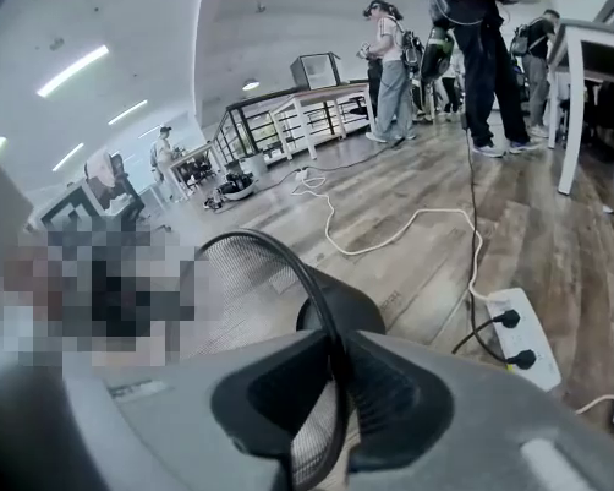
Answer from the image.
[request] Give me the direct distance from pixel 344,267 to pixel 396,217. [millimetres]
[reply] Straight line: 315 mm.
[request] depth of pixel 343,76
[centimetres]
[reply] It's 196 cm away.
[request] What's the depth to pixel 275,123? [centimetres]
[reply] Approximately 236 cm.
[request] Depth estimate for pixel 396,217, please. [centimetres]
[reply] About 66 cm from the camera.
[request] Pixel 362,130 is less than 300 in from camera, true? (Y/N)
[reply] Y
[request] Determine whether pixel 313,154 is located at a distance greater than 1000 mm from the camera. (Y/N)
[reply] Y
